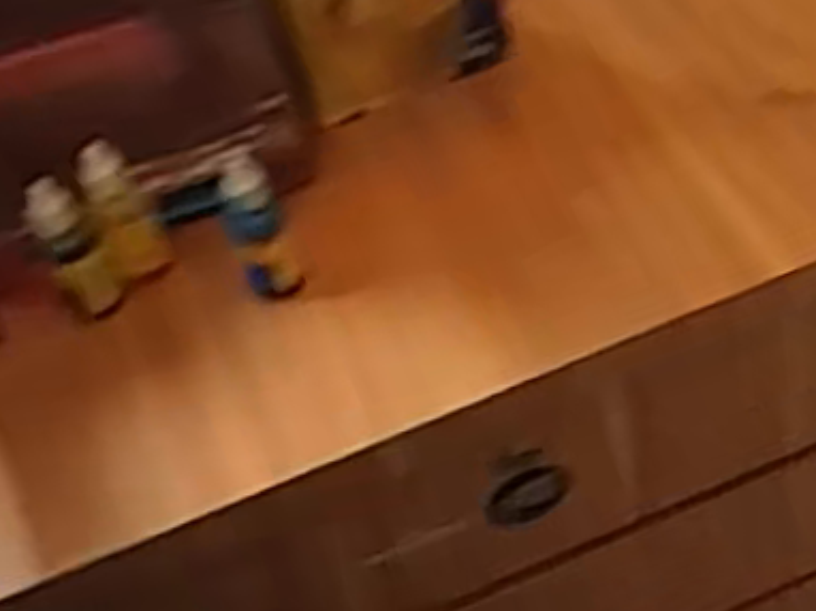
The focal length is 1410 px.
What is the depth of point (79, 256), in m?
0.673
